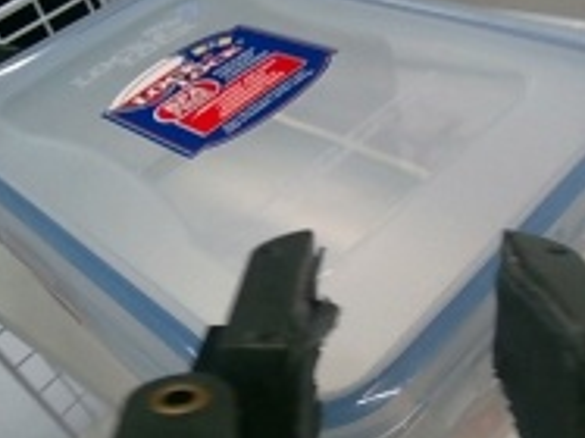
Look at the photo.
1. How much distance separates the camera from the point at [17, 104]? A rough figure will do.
0.23 m.
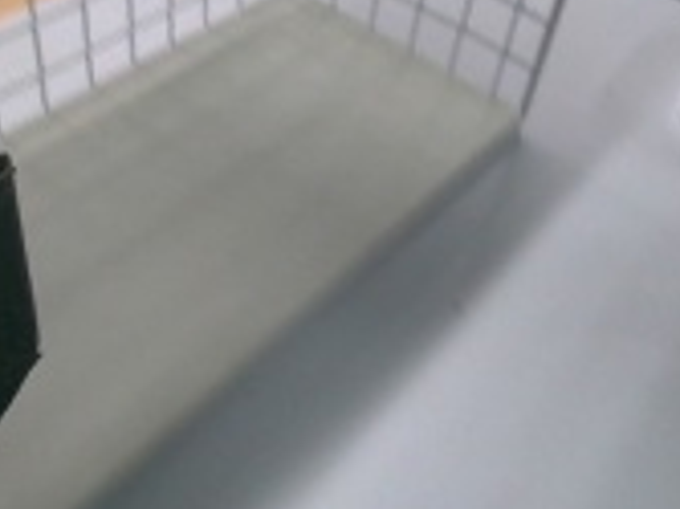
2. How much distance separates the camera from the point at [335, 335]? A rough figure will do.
0.34 m.
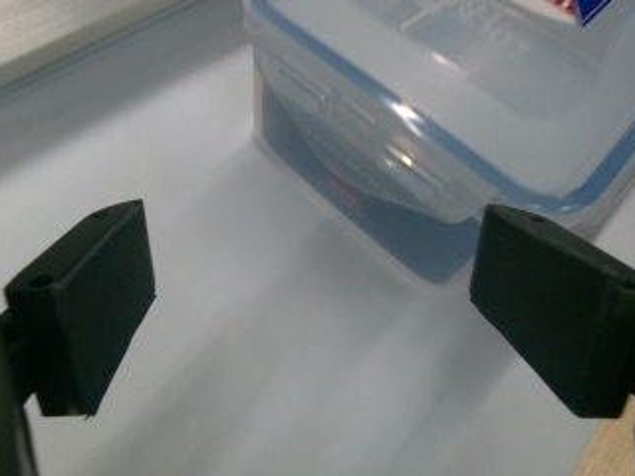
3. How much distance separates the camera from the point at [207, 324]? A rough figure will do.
0.15 m.
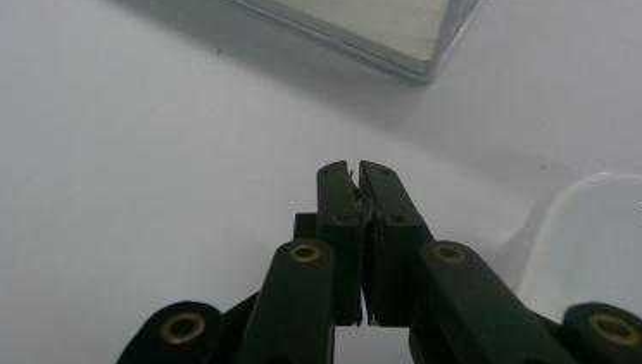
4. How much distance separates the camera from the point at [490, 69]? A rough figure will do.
0.21 m.
